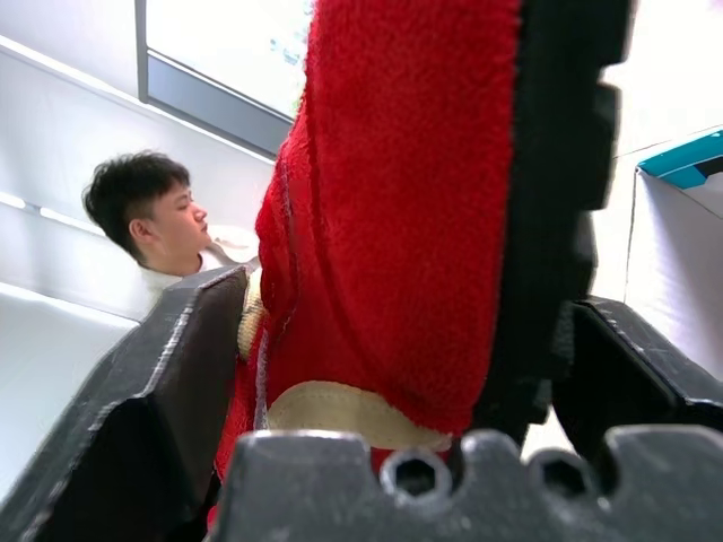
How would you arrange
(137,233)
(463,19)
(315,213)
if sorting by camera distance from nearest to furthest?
(463,19) → (315,213) → (137,233)

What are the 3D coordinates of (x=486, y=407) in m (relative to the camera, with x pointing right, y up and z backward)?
(0.021, -0.022, -0.073)

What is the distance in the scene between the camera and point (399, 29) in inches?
2.38

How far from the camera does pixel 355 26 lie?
65mm

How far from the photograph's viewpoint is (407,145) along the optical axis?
64 mm

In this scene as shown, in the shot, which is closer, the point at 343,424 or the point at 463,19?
the point at 463,19

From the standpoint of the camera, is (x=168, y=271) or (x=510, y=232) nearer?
(x=510, y=232)

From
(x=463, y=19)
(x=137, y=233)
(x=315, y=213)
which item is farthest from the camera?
(x=137, y=233)

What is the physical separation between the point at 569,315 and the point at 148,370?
0.206ft

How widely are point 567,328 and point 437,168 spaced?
3.4 cm

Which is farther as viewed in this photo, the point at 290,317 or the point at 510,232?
the point at 290,317

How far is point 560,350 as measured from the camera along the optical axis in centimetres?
7.1

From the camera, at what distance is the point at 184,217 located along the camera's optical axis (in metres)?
0.927

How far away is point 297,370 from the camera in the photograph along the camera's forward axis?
94 millimetres

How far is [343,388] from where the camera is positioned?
0.082 m

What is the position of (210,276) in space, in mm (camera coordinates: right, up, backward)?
(-28, -1, -87)

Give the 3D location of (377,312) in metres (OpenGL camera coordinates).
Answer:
(0.003, -0.007, -0.072)

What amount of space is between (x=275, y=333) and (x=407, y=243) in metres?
0.045

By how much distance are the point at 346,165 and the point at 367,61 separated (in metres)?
0.016

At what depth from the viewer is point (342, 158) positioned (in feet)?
0.234

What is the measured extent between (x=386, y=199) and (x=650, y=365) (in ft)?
0.149

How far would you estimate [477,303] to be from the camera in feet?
0.211
